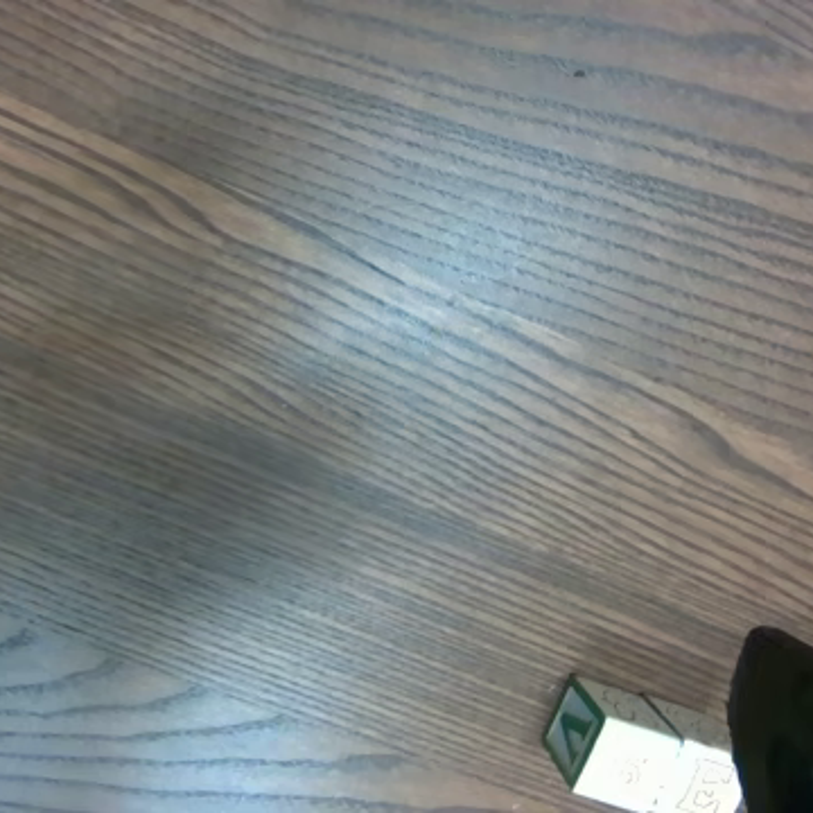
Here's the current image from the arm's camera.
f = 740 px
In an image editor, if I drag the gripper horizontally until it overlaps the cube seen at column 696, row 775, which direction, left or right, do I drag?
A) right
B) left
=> A
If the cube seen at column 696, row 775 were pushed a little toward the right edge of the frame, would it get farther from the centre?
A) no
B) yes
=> B
